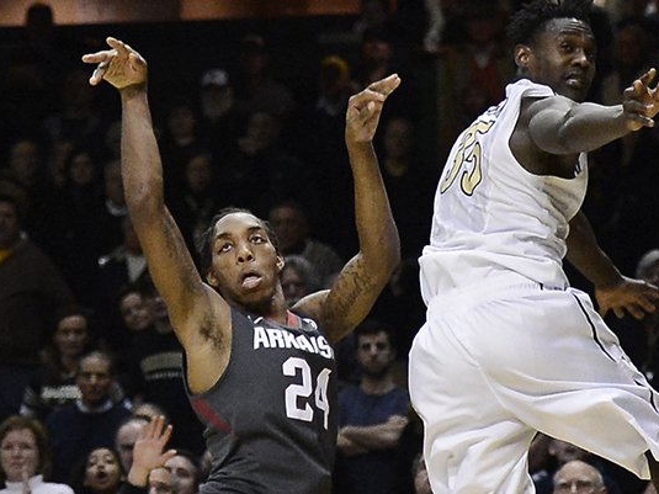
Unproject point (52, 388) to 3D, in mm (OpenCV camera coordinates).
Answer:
(-1600, 818, 15875)

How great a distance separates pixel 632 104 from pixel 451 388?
1436 millimetres

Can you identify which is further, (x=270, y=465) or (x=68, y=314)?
(x=68, y=314)

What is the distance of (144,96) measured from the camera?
8.86 m

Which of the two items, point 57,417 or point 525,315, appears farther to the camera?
point 57,417

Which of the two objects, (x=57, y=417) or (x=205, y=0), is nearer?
(x=57, y=417)

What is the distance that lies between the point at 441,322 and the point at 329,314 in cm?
74

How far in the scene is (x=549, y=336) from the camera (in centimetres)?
857

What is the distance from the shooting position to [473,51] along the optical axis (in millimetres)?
18471

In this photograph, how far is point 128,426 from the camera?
555 inches

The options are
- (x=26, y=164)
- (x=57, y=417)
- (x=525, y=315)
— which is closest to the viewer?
(x=525, y=315)

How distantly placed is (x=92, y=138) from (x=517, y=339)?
35.2 feet

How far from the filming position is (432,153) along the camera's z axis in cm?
1836

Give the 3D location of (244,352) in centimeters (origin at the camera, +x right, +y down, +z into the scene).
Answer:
(-27, 34, 885)

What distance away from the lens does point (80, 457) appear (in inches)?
585

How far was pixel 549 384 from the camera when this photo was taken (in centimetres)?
856

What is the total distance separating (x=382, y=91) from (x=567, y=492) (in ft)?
12.8

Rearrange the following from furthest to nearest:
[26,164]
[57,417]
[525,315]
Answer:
[26,164], [57,417], [525,315]

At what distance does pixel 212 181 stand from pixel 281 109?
55.0 inches

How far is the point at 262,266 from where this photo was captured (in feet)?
29.7

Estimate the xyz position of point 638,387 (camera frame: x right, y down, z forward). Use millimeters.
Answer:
(967, 439, 8605)

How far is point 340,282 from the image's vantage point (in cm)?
949

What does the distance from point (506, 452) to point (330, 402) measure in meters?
0.68
